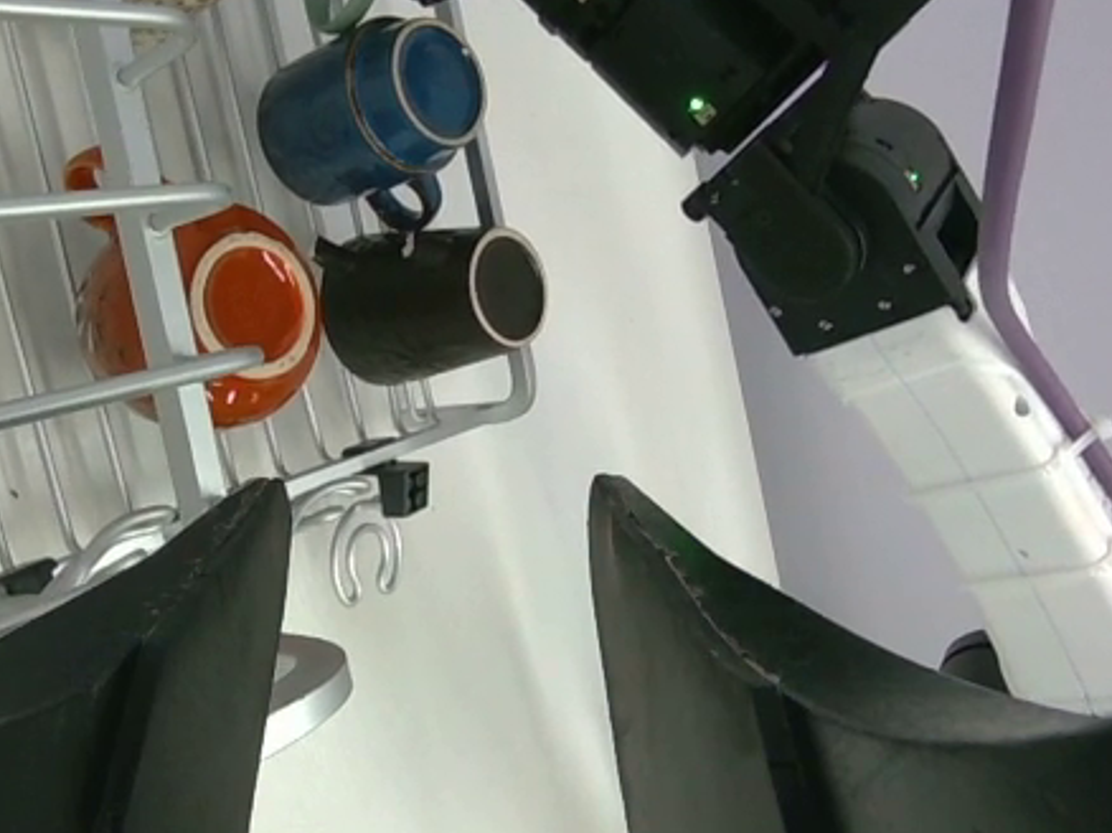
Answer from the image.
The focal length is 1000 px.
(1) If a marble started at the dark blue cup and rolled straight toward the left edge of the photo, would it cross the photo's centre line?
Solution: no
(2) Bucketing x into two bins where bin 0 is the left half, which does the dark blue cup fall in, column 1 or column 0?
Solution: column 0
